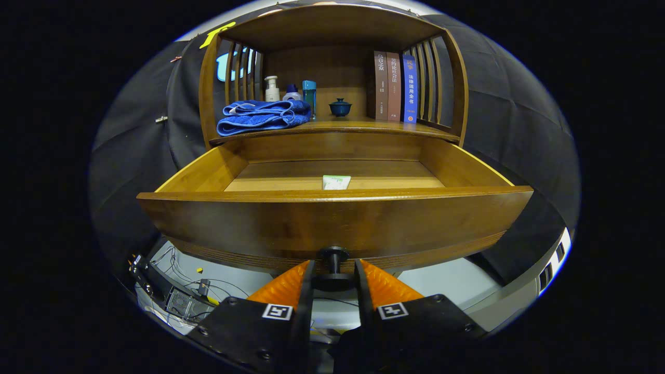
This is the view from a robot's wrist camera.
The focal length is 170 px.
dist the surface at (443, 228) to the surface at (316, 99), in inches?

24.4

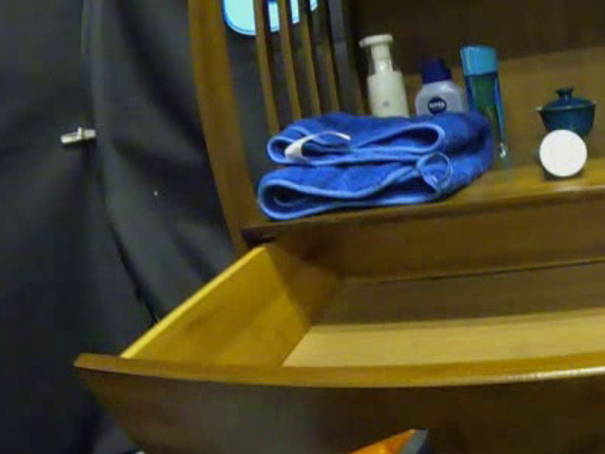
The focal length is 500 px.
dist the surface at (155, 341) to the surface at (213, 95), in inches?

9.5

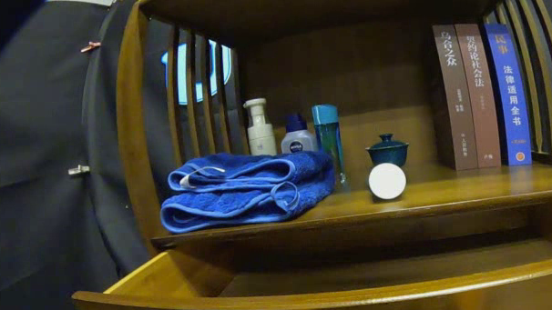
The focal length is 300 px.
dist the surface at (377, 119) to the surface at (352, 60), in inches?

6.2

